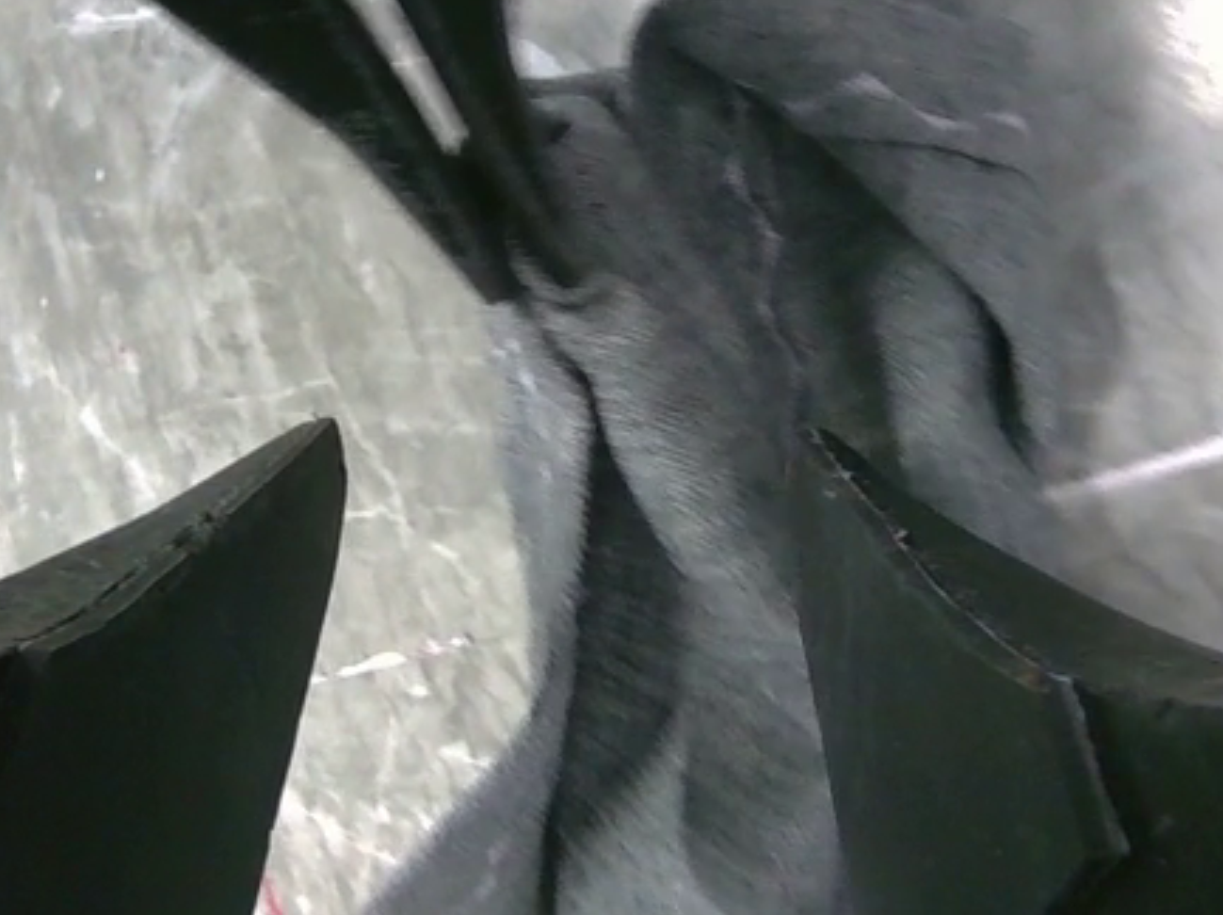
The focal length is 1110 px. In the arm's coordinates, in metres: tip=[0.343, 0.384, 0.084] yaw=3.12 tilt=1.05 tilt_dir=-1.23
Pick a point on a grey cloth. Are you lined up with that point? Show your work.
Grey cloth: pixel (797, 187)
Spot straight below the gripper: (589, 450)
Error right in the picture: about 0.015 m
Error up in the picture: about 0.042 m
Picture right, in the arm's axes = (cos(yaw), sin(yaw)) = (cos(3.12), sin(3.12)) = (-1.000, 0.022)
Picture up, in the arm's axes = (-sin(yaw), cos(yaw)) = (-0.022, -1.000)
Move = error right * picture right + error up * picture up = 0.015 * (-1.000, 0.022) + 0.042 * (-0.022, -1.000) = (-0.016, -0.042) m
Goal = tip + move = (0.343, 0.384) + (-0.016, -0.042) = (0.327, 0.342) m
Distance to move = sqrt((-0.016)^2 + (-0.042)^2) = 0.045 m
Lined up (within 0.02 m)? 0.045 >= 0.02, so no
